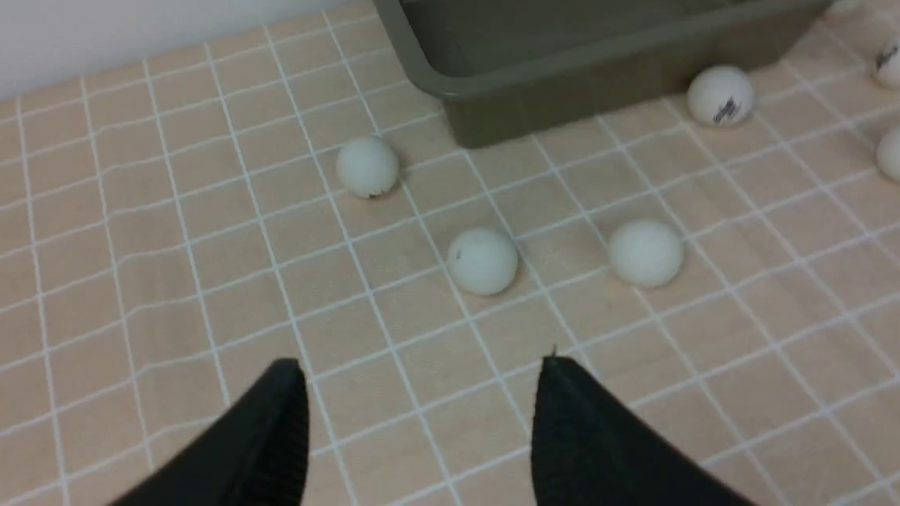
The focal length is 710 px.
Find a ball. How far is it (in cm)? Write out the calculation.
Location: (483, 250)
Opposite edges: (446, 261), (517, 261)
Apparent size = 517 - 446 = 71 px
Actual size ≈ 4.0 cm
Distance from the camera = focal length * actual size / apparent size = 710 * 4.0 / 71 = 40.0 cm
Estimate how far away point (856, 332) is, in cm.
39.2
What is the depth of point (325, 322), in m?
0.418
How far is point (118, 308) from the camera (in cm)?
43.3
